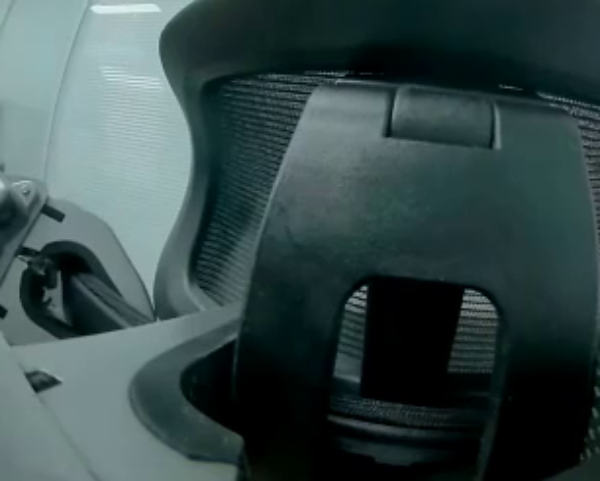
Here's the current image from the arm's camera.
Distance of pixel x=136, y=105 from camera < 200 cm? Yes
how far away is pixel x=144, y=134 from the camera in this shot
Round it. Around 151 cm.
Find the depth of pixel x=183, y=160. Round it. That's 148 cm.
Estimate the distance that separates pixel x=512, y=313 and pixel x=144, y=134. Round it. 178 cm or so.
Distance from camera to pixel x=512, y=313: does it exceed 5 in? No
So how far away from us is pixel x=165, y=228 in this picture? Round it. Roughly 158 cm.
